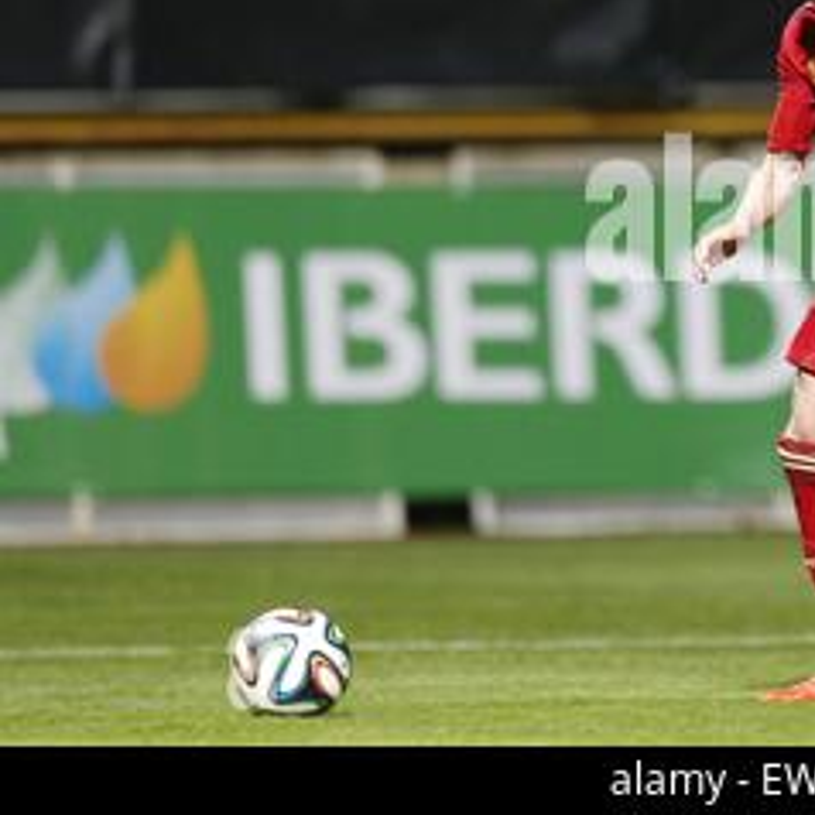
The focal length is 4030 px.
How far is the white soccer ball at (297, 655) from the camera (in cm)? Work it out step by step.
Edge pixels: (227, 661), (353, 661)
Physical size ≈ 31.8 cm
Size in the image = 353 - 227 = 126 px
Depth = focal length * physical size / size in the image = 4030 * 31.8 / 126 = 1017.1 cm
